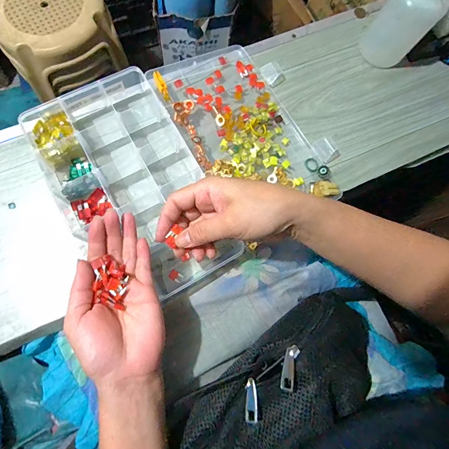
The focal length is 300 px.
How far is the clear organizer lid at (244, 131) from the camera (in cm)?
40.7
